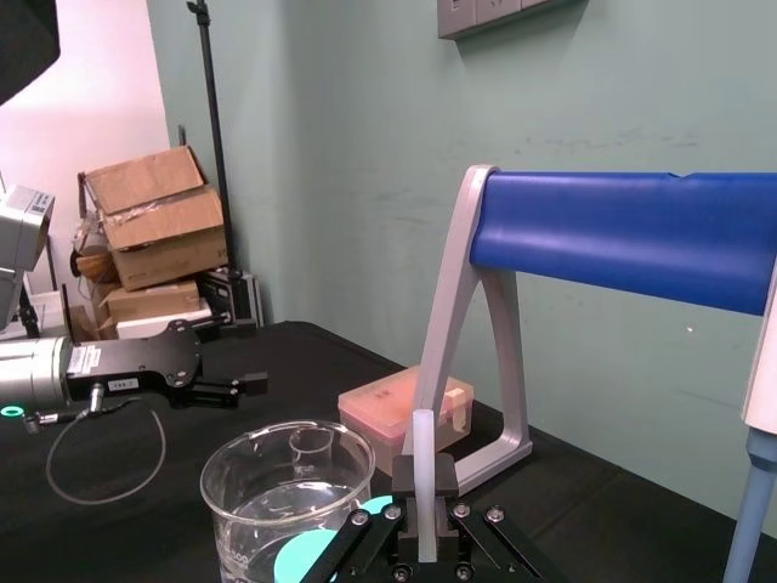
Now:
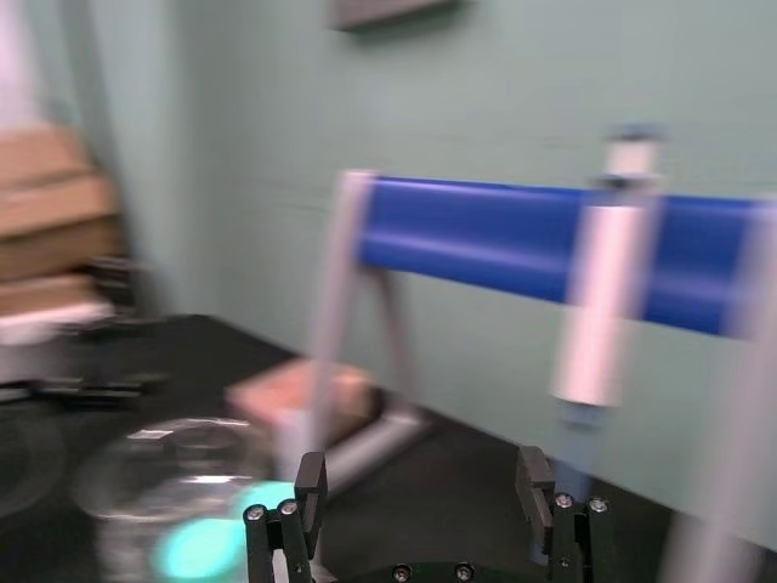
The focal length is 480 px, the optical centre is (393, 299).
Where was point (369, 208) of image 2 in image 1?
[488, 204]
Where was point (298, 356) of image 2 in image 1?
[395, 367]
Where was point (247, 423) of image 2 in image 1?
[351, 430]
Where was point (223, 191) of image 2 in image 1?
[325, 203]
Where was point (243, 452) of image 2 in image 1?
[350, 461]
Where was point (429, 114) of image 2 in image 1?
[539, 118]
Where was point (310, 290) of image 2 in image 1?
[406, 302]
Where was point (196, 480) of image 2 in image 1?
[301, 484]
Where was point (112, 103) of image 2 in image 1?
[228, 125]
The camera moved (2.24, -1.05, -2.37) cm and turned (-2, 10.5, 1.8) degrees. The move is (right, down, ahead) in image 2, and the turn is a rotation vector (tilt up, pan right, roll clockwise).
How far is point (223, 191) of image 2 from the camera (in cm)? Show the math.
In image 1: (325, 203)
Lens distortion: small
Corrected for the turn = (325, 203) rotated by (2, -10.5, -1.8) degrees = (227, 184)
Shift in y = 184 - 191 = -7 px, too small to triangulate
Depth ≈ 125.0 cm
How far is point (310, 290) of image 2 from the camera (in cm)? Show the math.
In image 1: (406, 302)
Lens distortion: small
Corrected for the turn = (406, 302) rotated by (2, -10.5, -1.8) degrees = (317, 286)
Shift in x = 317 - 310 = 7 px, too small to triangulate
Depth ≈ 110.9 cm
